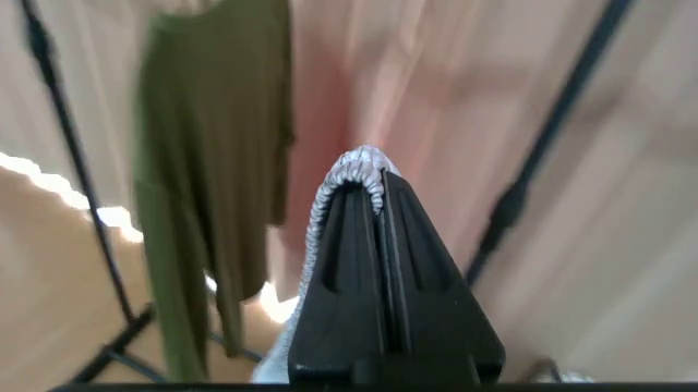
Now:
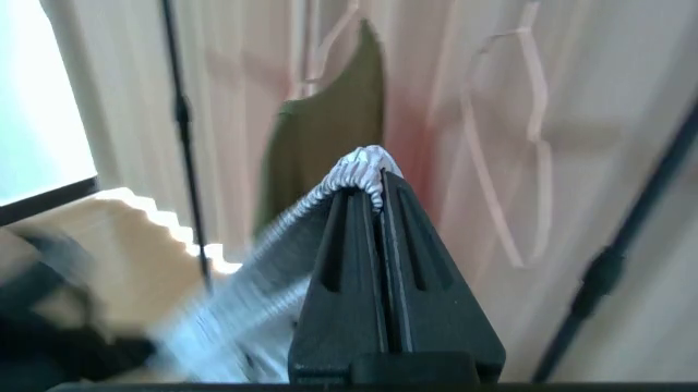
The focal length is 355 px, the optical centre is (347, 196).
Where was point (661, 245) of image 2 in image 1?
[556, 182]
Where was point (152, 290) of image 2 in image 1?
[42, 265]
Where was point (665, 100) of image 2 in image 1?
[566, 42]
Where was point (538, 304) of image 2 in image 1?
[453, 244]
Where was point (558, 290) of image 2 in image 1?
[471, 230]
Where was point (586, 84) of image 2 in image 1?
[498, 23]
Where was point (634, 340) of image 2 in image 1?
[531, 269]
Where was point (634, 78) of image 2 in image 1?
[541, 18]
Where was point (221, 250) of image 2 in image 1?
[129, 216]
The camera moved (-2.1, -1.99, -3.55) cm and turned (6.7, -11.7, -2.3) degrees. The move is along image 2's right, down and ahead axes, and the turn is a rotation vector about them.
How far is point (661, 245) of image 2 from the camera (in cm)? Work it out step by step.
Same point in image 1: (556, 182)
Lens distortion: small
Corrected for the turn = (556, 182) rotated by (-6.7, 11.7, 2.3) degrees = (670, 236)
Parallax in x = 670 − 661 = 9 px, too small to triangulate
Estimated depth ≈ 60.5 cm
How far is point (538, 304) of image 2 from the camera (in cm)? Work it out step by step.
Same point in image 1: (453, 244)
Lens distortion: small
Corrected for the turn = (453, 244) rotated by (-6.7, 11.7, 2.3) degrees = (539, 300)
Parallax in y = 300 − 304 = -4 px, too small to triangulate
Estimated depth ≈ 76.3 cm
